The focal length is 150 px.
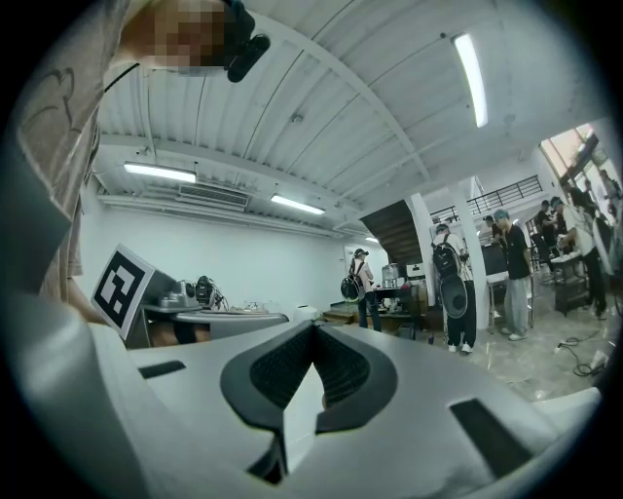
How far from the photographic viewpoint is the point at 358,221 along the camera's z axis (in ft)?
13.548

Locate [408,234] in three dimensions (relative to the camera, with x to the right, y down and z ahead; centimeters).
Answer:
(266.7, -35.7, 368.7)

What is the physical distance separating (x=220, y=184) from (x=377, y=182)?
2894mm

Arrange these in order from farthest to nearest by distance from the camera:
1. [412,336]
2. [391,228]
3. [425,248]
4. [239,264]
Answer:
[391,228] > [239,264] > [425,248] > [412,336]

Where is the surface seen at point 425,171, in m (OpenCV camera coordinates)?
(1.903, -1.282, 1.957)

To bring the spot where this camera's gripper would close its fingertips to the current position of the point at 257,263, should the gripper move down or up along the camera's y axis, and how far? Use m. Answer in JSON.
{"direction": "down", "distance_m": 0.327}

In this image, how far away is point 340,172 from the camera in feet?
7.587

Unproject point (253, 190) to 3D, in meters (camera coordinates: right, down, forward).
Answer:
(-1.113, -1.065, 2.560)

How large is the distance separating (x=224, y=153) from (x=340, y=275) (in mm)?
4321

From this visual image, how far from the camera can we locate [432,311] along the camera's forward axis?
2.106 metres

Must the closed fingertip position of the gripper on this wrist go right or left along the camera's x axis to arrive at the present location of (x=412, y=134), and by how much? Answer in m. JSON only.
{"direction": "right", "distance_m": 1.382}

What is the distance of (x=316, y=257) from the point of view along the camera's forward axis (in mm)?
4307

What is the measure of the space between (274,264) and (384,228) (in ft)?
10.188

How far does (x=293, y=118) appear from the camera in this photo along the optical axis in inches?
53.18

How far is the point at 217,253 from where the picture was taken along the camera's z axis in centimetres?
280.7

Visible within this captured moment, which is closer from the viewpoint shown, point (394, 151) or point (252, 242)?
point (394, 151)

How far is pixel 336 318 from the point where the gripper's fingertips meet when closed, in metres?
3.798

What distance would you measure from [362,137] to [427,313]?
3.038 meters

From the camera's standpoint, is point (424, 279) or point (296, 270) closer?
point (424, 279)

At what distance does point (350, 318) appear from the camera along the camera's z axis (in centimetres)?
328.0

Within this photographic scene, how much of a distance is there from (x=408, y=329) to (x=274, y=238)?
3.357m

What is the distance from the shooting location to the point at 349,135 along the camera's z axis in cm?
162.8

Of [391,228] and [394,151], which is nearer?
[394,151]

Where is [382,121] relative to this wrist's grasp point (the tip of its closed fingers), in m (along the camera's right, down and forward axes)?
(0.856, -1.596, 1.273)

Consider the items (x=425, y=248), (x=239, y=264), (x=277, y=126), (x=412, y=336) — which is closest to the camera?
(x=277, y=126)

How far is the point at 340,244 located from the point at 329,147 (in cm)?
353.0

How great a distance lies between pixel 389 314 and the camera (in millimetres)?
2412
